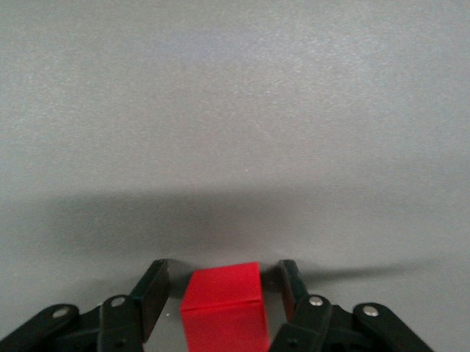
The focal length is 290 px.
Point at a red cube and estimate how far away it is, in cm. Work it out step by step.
Position in the image: (222, 303)
Edges: (181, 318), (265, 306)
Size in the image = √((265 - 181)² + (318 - 306)²) = 85 px
Actual size ≈ 3.4 cm
Depth = focal length · actual size / size in the image = 290 · 3.4 / 85 = 11.6 cm
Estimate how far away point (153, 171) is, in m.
0.14
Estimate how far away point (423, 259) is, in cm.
14.6
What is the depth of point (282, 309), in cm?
14.9
